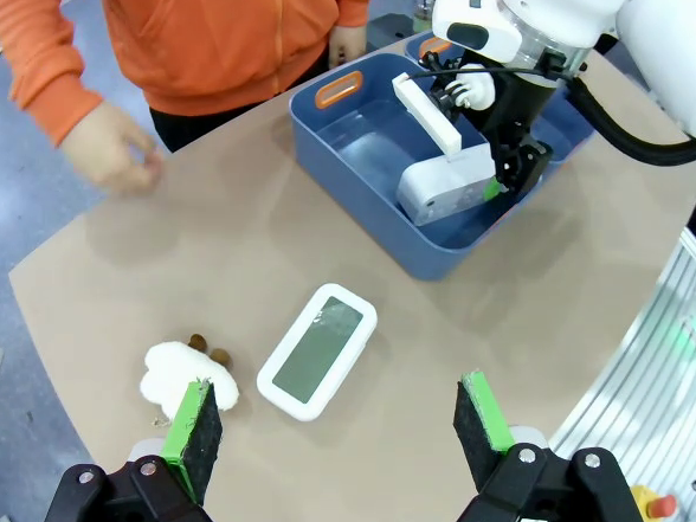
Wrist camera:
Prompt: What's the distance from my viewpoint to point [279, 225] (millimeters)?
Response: about 521 millimeters

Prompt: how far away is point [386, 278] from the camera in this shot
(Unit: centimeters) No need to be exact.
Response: about 50 centimeters

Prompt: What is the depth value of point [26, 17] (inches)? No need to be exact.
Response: about 12 inches

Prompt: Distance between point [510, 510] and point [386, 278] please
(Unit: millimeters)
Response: about 432 millimeters

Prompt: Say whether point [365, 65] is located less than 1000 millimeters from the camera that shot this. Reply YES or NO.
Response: YES

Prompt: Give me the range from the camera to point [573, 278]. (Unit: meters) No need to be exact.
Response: about 0.53 meters

